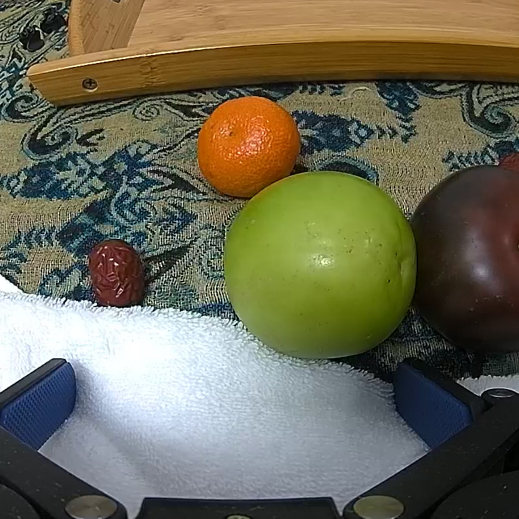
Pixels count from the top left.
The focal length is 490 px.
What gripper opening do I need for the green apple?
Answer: Approximately 5.7 centimeters
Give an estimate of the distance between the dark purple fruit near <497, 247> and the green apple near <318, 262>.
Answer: Approximately 5.7 centimeters
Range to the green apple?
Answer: Approximately 12.9 centimeters
